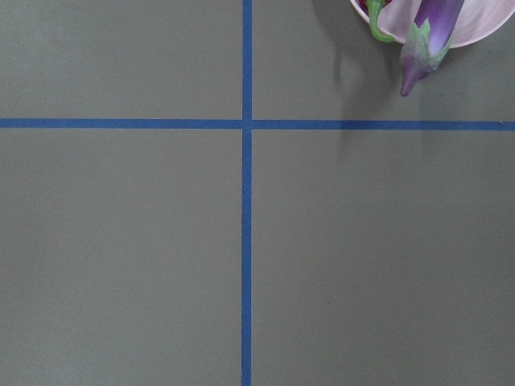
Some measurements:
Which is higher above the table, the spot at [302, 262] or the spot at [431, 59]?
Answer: The spot at [431, 59]
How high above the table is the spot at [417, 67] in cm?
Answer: 6.6 cm
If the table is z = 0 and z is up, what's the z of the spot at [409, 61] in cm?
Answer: 6.2 cm
